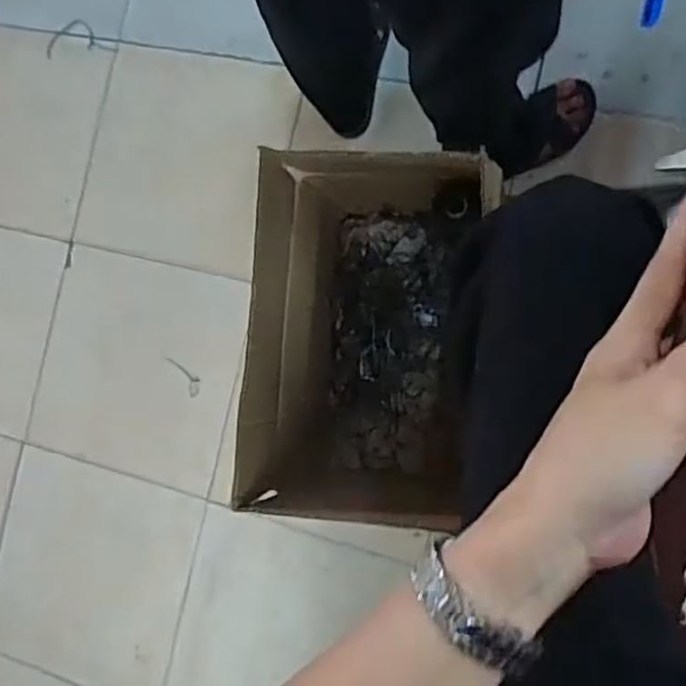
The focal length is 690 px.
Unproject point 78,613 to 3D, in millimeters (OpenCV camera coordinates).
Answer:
(-512, 524, 1378)

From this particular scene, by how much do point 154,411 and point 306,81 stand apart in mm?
658

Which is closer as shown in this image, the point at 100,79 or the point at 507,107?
the point at 507,107

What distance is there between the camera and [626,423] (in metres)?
0.249

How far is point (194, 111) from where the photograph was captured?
131.6cm

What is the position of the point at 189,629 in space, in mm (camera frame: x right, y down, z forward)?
(-280, 524, 1294)

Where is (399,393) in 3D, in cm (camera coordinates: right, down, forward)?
(9.6, 8.4, 116.6)

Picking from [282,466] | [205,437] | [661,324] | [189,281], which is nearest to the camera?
[661,324]

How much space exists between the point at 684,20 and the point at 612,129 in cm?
19.0

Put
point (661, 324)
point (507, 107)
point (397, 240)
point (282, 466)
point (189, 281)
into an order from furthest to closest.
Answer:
point (189, 281) > point (397, 240) > point (282, 466) > point (507, 107) > point (661, 324)

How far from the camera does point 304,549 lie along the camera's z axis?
4.498ft

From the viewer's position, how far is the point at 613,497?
24.8cm

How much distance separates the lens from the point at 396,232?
1.157 meters

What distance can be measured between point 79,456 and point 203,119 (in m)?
0.706

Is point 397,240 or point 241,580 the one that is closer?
point 397,240

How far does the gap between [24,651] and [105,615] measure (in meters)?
0.219

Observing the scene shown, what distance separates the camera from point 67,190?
1.383m

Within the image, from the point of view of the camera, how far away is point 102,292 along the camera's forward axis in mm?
1416

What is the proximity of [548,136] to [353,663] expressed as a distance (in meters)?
0.961

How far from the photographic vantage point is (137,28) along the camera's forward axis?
135.5 centimetres

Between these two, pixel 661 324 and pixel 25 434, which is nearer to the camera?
pixel 661 324

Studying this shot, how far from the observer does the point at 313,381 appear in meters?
1.110

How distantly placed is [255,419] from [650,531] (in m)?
0.663
